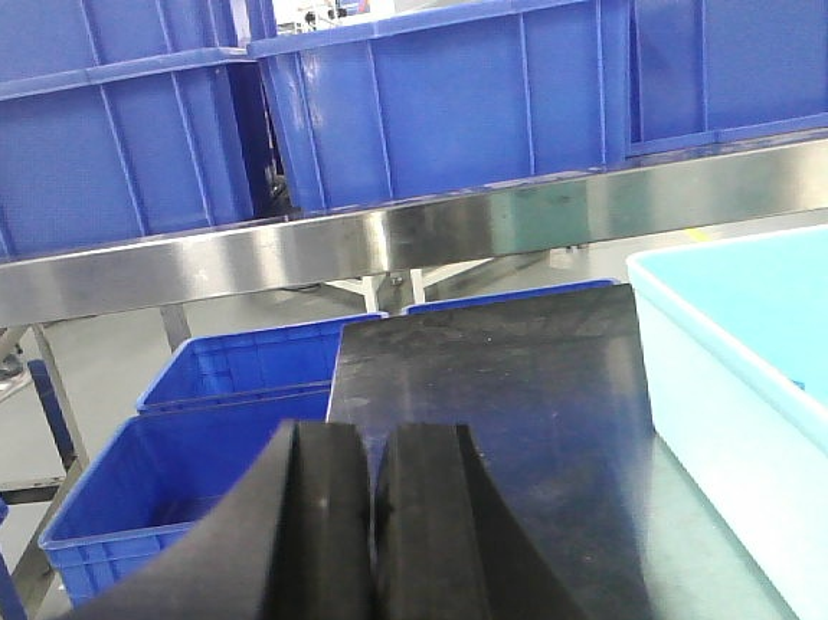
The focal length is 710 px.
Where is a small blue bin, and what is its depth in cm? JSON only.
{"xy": [474, 94], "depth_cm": 65.1}
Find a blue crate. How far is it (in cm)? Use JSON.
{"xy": [167, 466], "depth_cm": 112.4}
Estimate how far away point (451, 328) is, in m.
0.607
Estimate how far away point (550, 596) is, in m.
0.078
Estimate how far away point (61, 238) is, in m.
0.694
